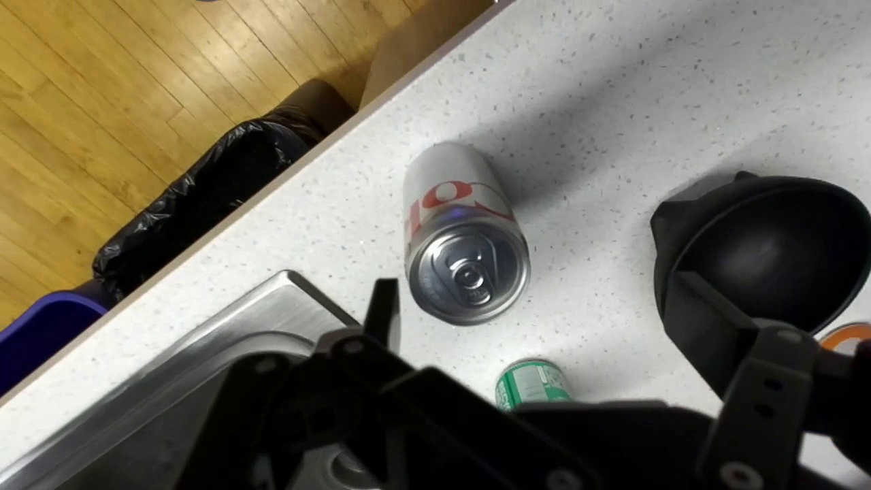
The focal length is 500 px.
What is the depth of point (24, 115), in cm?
109.4
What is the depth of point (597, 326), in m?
0.373
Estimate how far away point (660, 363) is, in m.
0.395
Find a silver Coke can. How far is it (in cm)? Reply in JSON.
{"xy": [470, 271], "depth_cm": 21.6}
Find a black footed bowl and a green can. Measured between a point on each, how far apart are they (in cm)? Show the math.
Black footed bowl: at (776, 252), depth ≈ 32.9 cm
Green can: at (534, 382), depth ≈ 35.7 cm
Difference across the image ≈ 18.1 cm
Depth difference = 35.7 - 32.9 = 2.8 cm
Total distance = sqrt(difference across the image^2 + depth difference^2) = sqrt(18.1^2 + 2.8^2) = 18.3 cm
